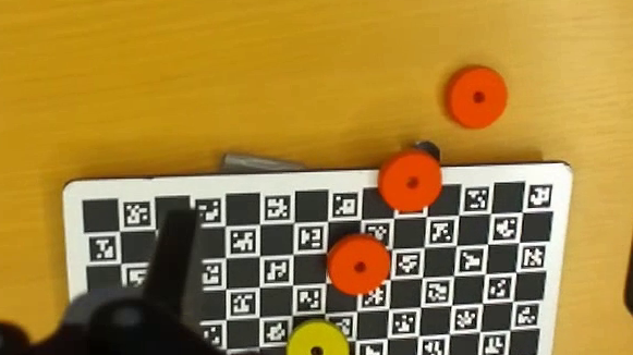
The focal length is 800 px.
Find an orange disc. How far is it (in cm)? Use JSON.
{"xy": [475, 97], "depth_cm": 48.0}
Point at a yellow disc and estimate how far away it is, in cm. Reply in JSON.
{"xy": [315, 353], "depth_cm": 48.2}
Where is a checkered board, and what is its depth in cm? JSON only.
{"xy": [451, 331], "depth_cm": 49.6}
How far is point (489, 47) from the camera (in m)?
0.477
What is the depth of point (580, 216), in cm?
50.7
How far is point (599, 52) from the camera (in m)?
0.486
